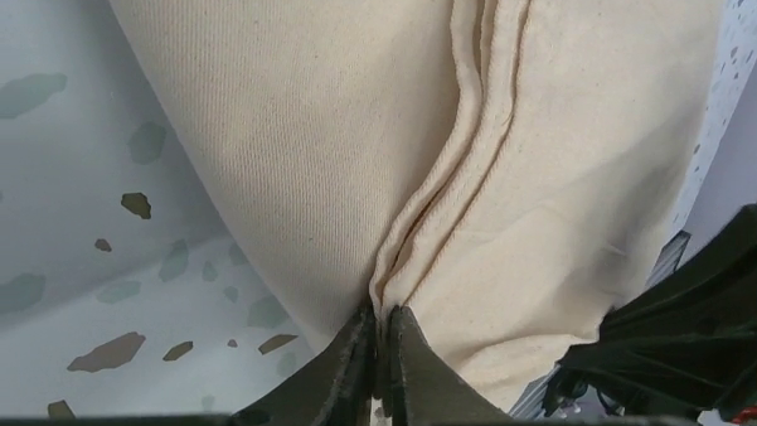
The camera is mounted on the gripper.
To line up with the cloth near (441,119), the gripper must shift right.
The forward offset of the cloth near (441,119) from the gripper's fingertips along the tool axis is 5.3 centimetres.
